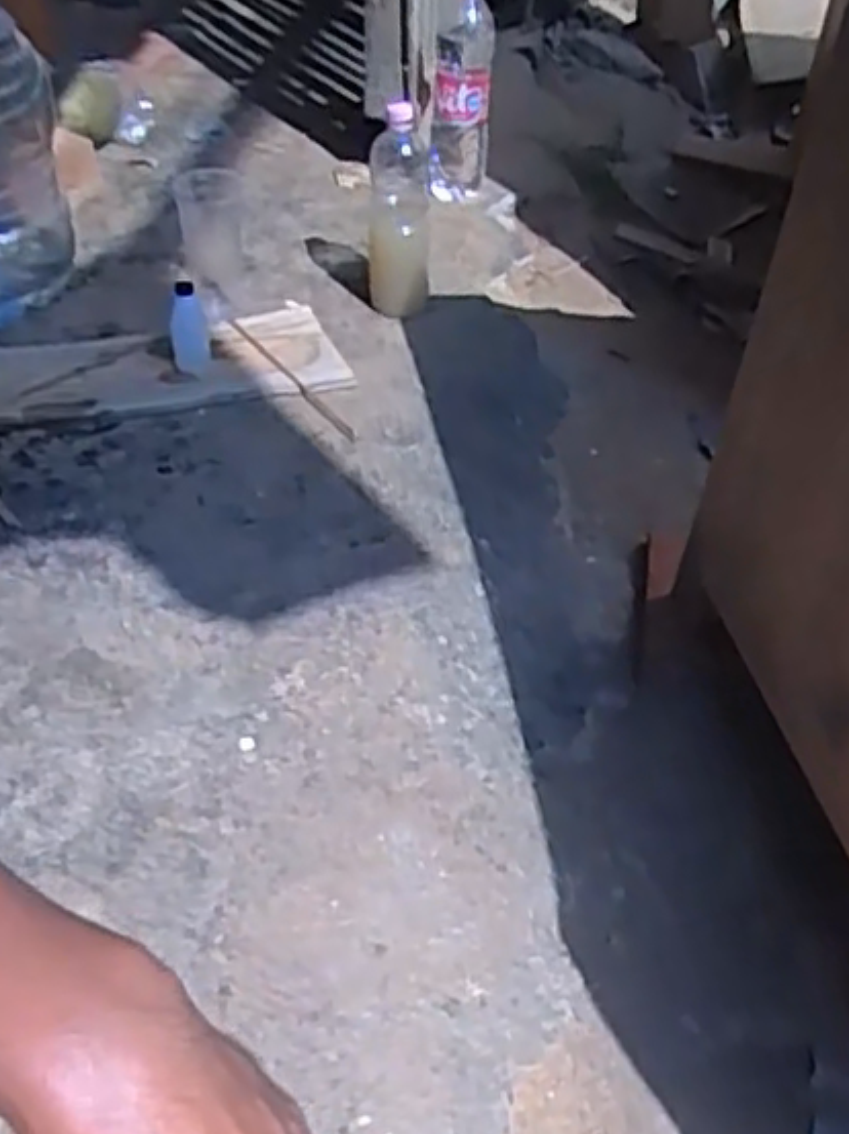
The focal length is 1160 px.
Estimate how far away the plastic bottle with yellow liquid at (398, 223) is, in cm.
148.8
